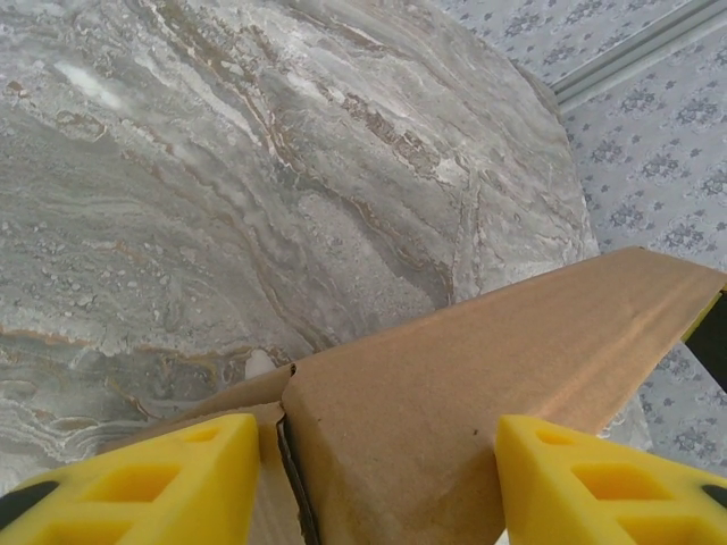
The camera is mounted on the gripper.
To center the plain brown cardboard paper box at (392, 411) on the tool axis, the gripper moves 0.4cm to the right and 0.2cm up.
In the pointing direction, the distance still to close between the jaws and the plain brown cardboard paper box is 0.7cm.
